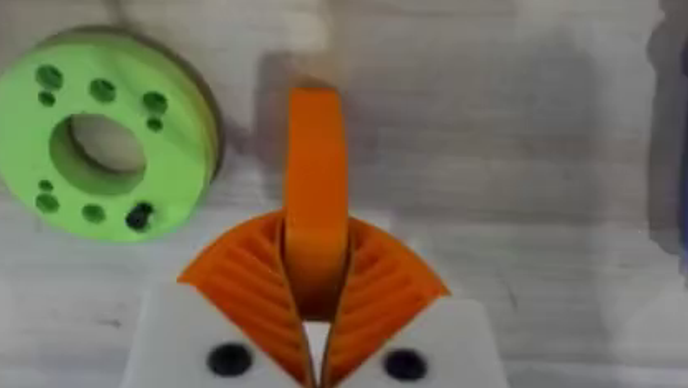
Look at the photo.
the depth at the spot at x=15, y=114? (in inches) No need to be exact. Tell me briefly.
The camera is 9 in from the spot at x=15, y=114.

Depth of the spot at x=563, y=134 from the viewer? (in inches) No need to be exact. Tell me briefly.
It's about 10 in away.

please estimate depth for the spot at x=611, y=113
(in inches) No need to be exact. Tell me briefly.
It's roughly 10 in from the lens.

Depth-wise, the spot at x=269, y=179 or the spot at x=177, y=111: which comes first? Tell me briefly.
The nearer one is the spot at x=177, y=111.

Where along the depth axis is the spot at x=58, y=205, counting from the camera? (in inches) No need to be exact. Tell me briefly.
Somewhere near 10 in.

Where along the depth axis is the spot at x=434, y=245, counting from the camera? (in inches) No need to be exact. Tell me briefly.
It's 11 in away.

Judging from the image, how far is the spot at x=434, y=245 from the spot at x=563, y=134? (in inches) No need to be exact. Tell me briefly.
Roughly 3 in in a straight line.

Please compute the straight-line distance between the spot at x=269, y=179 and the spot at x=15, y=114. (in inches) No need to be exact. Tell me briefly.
Approximately 4 in.

